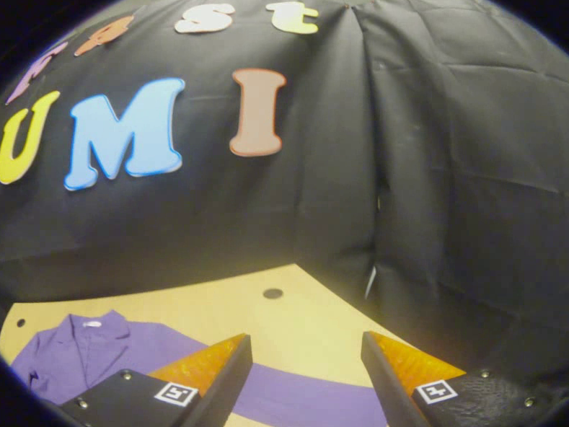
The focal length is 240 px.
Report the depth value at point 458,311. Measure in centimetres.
~47.5cm.
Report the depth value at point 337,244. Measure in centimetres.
~74.2cm.
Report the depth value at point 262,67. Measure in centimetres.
~55.8cm.
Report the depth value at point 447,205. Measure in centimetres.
~52.2cm.
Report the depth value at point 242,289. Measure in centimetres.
~59.4cm.
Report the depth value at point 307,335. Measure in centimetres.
~39.6cm.
